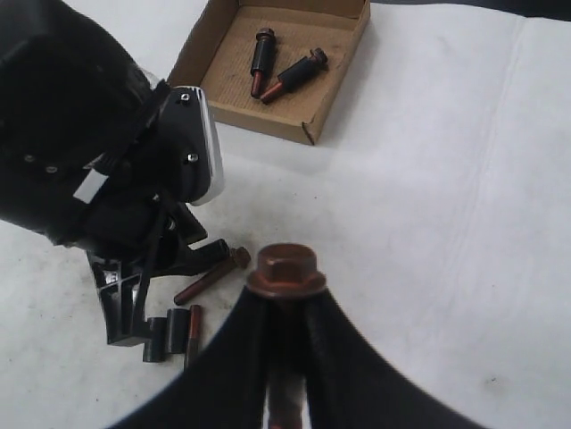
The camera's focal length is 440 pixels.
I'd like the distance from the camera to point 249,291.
0.108 meters from the camera.
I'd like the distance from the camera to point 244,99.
0.436 meters from the camera.
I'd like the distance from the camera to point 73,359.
0.382 meters from the camera.
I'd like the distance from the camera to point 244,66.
0.452 meters from the camera.
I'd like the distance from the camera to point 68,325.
0.396 meters from the camera.
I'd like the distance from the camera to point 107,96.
0.202 meters from the camera.
